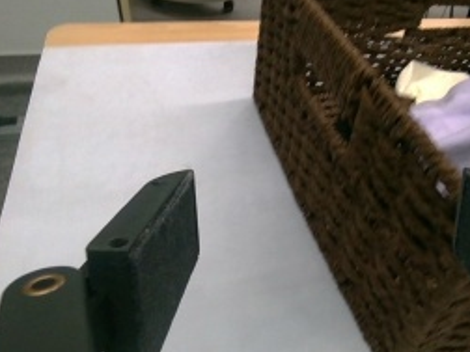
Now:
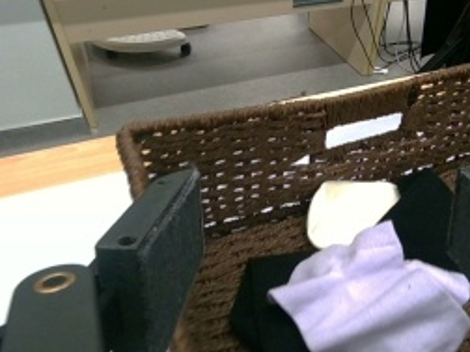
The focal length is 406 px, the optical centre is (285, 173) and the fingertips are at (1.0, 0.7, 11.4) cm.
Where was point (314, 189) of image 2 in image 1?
[402, 65]
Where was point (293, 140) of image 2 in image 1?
[396, 9]
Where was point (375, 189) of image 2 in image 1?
[456, 76]
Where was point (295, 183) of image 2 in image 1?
[388, 54]
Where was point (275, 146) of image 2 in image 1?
[380, 10]
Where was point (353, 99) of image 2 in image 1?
out of view
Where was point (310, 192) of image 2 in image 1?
[398, 68]
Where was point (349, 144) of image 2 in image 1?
[440, 29]
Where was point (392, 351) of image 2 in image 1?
out of view
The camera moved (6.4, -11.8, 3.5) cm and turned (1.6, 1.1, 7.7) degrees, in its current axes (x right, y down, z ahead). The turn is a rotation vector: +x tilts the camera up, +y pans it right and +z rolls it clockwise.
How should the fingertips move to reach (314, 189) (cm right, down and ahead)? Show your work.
Match in image 1: (402, 65)
Lens distortion: small
Without the rotation = (402, 65) rotated by (-1.6, -1.1, -7.7) degrees = (378, 64)
Disparity in y = 64 - 189 = -125 px
Pixels from centre = 64 - 173 = -109 px
Depth = (focal length * move down - pixels from centre * move ahead) / disparity = (406 * (-11.8) - (-109) * 3.5) / (-125) = (-4790.8 - (-381.5)) / (-125) = -4409.3 / (-125) = 35.3 cm
Right of the camera = (x - centre x) * depth / focal length = (314 - 285) * 35.3 / 406 = 2.5 cm
Down from the camera = (y - centre y) * depth / focal length = (189 - 173) * 35.3 / 406 = 1.4 cm
From the fingertips = (right, down, depth) - fingertips = (2.5, 1.4, 35.3) - (1.0, 0.7, 11.4) = (1.5, 0.7, 23.9) cm
Would closing now pinch that exact spot? no
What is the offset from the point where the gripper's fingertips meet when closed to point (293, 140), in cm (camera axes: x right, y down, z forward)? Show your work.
Match in image 1: (396, 9)
Lens distortion: small
Without the rotation = (396, 9) rotated by (-1.6, -1.1, -7.7) degrees = (365, 10)
Disparity in y = 10 - 140 = -130 px
Pixels from centre = 10 - 173 = -163 px
Depth = (focal length * move down - pixels from centre * move ahead) / disparity = (406 * (-11.8) - (-163) * 3.5) / (-130) = (-4790.8 - (-570.5)) / (-130) = -4220.3 / (-130) = 32.5 cm
Right of the camera = (x - centre x) * depth / focal length = (293 - 285) * 32.5 / 406 = 0.6 cm
Down from the camera = (y - centre y) * depth / focal length = (140 - 173) * 32.5 / 406 = -2.6 cm
From the fingertips = (right, down, depth) - fingertips = (0.6, -2.6, 32.5) - (1.0, 0.7, 11.4) = (-0.4, -3.3, 21.1) cm
Would closing now pinch that exact spot? no
